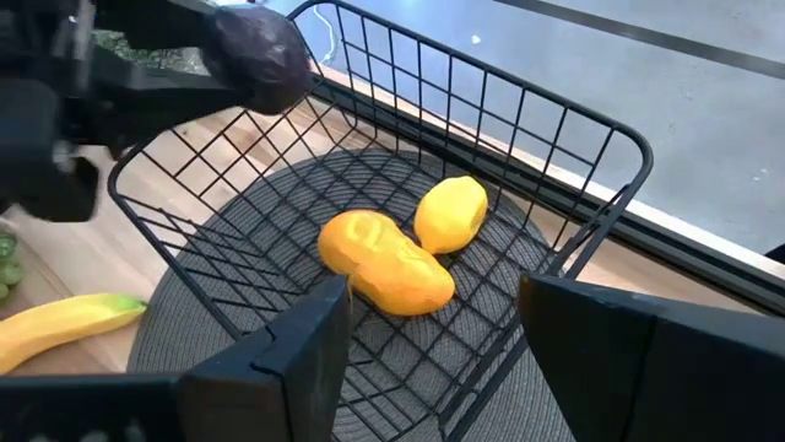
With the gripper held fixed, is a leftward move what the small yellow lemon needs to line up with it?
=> Yes
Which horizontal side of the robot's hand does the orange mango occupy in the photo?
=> Left
